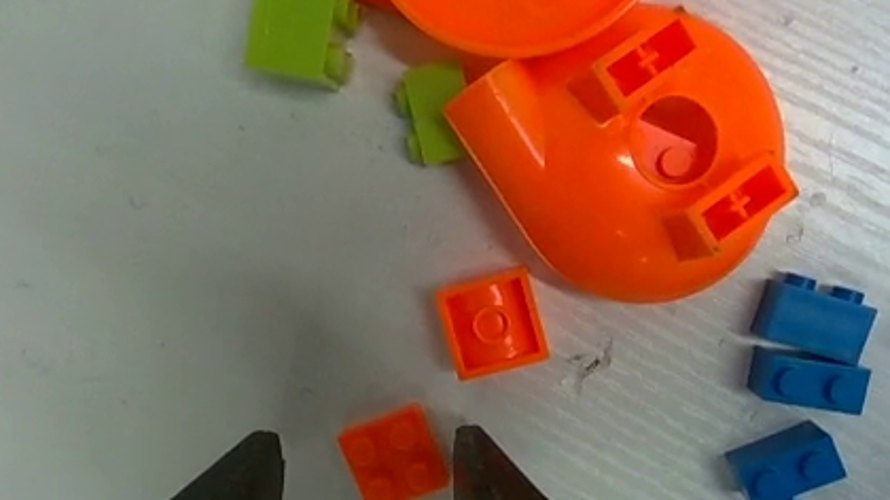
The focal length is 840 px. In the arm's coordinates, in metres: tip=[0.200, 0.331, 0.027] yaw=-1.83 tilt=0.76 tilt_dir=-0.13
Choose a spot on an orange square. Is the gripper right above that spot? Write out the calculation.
Orange square: at (395, 458)
Where the gripper would land: (369, 443)
Gap right in the image ≈ 0.005 m
Gap up in the image ≈ -0.004 m
Image right, in the arm's axes = (cos(yaw), sin(yaw)) = (cos(-1.83), sin(-1.83)) = (-0.256, -0.967)
Image up, in the arm's axes = (-sin(yaw), cos(yaw)) = (0.967, -0.256)
Move = gap right · image right + gap up · image up = 0.005 · (-0.256, -0.967) + (-0.004) · (0.967, -0.256) = (-0.005, -0.004) m
Target = tip + move = (0.200, 0.331) + (-0.005, -0.004) = (0.195, 0.327) m
Length of the move = √((-0.005)² + (-0.004)²) = 0.006 m
Lined up (within 0.02 m)? 0.006 < 0.02, so yes
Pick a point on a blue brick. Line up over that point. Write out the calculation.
Blue brick: at (808, 320)
Where the gripper would land: (369, 443)
Gap right in the image ≈ 0.073 m
Gap up in the image ≈ 0.022 m
Image right, in the arm's axes = (cos(yaw), sin(yaw)) = (cos(-1.83), sin(-1.83)) = (-0.256, -0.967)
Image up, in the arm's axes = (-sin(yaw), cos(yaw)) = (0.967, -0.256)
Move = gap right · image right + gap up · image up = 0.073 · (-0.256, -0.967) + 0.022 · (0.967, -0.256) = (0.003, -0.076) m
Target = tip + move = (0.200, 0.331) + (0.003, -0.076) = (0.203, 0.255) m
Length of the move = √(0.003² + (-0.076)²) = 0.076 m
Lined up before moving (within 0.02 m)? 0.076 ≥ 0.02, so no
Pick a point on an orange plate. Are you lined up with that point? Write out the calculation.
Orange plate: at (488, 3)
Where the gripper would land: (369, 443)
Gap right in the image ≈ 0.022 m
Gap up in the image ≈ 0.072 m
Image right, in the arm's axes = (cos(yaw), sin(yaw)) = (cos(-1.83), sin(-1.83)) = (-0.256, -0.967)
Image up, in the arm's axes = (-sin(yaw), cos(yaw)) = (0.967, -0.256)
Move = gap right · image right + gap up · image up = 0.022 · (-0.256, -0.967) + 0.072 · (0.967, -0.256) = (0.064, -0.040) m
Target = tip + move = (0.200, 0.331) + (0.064, -0.040) = (0.264, 0.291) m
Length of the move = √(0.064² + (-0.040)²) = 0.075 m
Lined up (within 0.02 m)? 0.075 ≥ 0.02, so no
